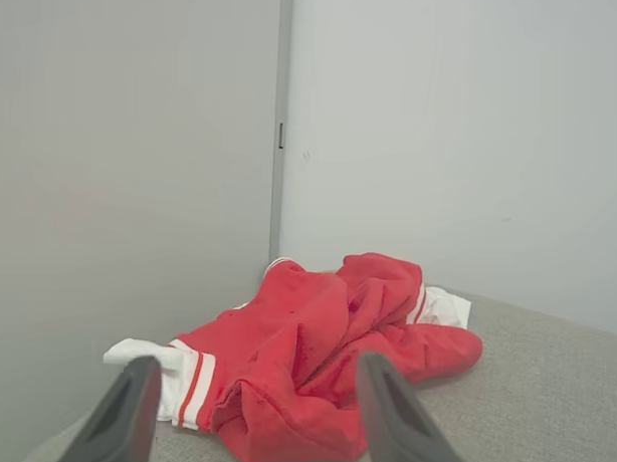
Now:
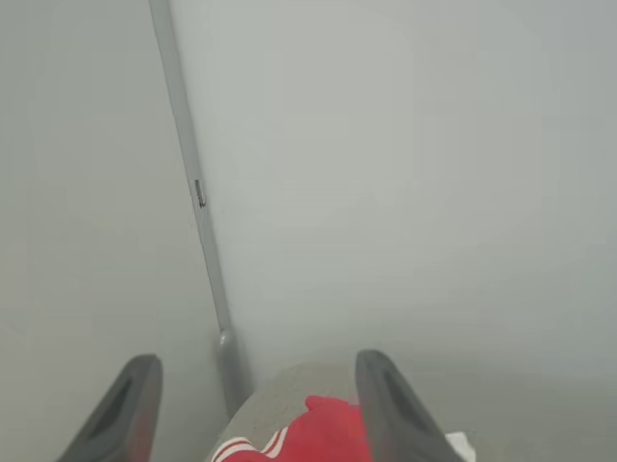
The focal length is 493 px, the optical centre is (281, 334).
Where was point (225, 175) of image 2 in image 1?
[295, 120]
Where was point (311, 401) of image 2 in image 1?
[345, 256]
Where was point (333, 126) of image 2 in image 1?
[390, 82]
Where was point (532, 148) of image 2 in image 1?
[543, 107]
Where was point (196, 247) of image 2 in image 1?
[260, 175]
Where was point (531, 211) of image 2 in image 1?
[538, 160]
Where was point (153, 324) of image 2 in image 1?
[216, 220]
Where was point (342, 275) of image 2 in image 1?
[377, 214]
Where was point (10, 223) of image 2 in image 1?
[145, 81]
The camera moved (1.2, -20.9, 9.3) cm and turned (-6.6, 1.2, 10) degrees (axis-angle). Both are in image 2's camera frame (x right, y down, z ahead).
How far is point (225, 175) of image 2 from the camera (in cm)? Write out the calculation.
Match in image 1: (295, 120)
Lens distortion: small
Corrected for the turn = (295, 120) rotated by (6.6, -1.2, -10) degrees = (240, 51)
Shift in y = 51 - 175 = -124 px
Pixels from centre = 51 - 334 = -283 px
Depth = (focal length * move down - pixels from centre * move ahead) / shift = (493 * (-20.9) - (-283) * 9.3) / (-124) = (-10303.7 - (-2631.9)) / (-124) = -7671.8 / (-124) = 61.9 cm
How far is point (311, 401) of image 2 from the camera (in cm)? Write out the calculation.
Match in image 1: (345, 256)
Lens distortion: small
Corrected for the turn = (345, 256) rotated by (6.6, -1.2, -10) degrees = (316, 188)
Shift in y = 188 - 401 = -213 px
Pixels from centre = 188 - 334 = -146 px
Depth = (focal length * move down - pixels from centre * move ahead) / shift = (493 * (-20.9) - (-146) * 9.3) / (-213) = (-10303.7 - (-1357.8)) / (-213) = -8945.9 / (-213) = 42.0 cm
